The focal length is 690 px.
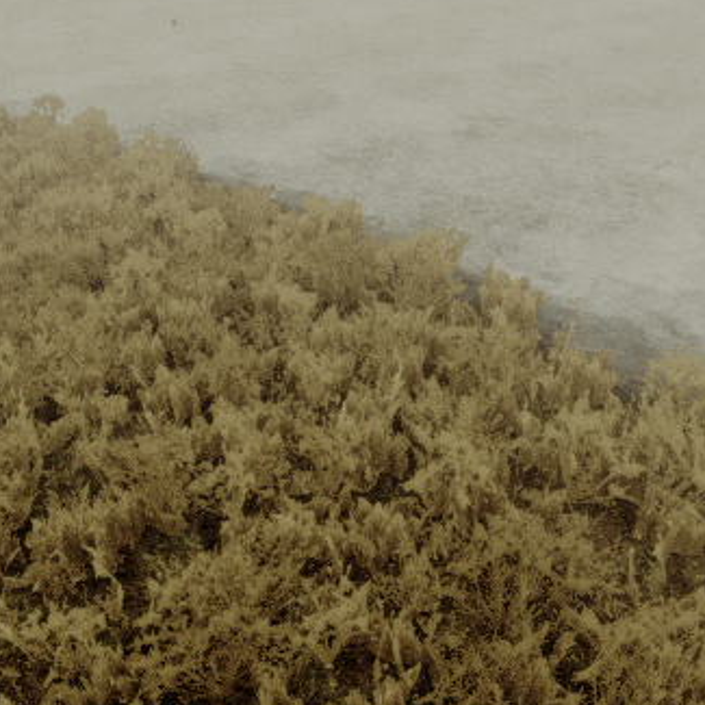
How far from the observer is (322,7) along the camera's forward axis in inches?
693

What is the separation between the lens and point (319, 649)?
3482 millimetres

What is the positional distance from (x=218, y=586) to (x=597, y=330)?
4024mm

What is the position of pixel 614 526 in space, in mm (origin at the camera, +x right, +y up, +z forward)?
(1536, -1000, 4411)

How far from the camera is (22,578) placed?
3994mm

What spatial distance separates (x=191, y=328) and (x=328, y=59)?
382 inches

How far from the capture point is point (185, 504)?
12.7 feet

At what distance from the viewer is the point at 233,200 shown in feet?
21.5

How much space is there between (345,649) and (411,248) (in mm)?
3308

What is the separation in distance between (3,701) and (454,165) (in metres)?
7.49

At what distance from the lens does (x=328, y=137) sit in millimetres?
9686

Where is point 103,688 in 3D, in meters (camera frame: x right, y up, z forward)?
(-1.18, -1.56, 3.35)

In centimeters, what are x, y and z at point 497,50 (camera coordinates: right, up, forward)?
(283, 597, 1338)

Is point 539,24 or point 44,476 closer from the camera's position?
point 44,476

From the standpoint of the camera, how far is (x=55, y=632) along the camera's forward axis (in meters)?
3.76

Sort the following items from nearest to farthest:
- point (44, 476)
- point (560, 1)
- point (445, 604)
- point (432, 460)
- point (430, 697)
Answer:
point (430, 697) < point (445, 604) < point (432, 460) < point (44, 476) < point (560, 1)

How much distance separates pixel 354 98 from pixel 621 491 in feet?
28.2

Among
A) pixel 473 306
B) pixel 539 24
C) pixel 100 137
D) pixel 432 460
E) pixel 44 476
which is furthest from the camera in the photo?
pixel 539 24

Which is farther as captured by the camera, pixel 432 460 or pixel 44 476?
pixel 44 476

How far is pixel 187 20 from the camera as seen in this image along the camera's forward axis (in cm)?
1683

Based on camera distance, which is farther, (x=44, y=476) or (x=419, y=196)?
(x=419, y=196)

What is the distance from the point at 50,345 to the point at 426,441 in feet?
9.70

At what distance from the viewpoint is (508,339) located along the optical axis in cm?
489
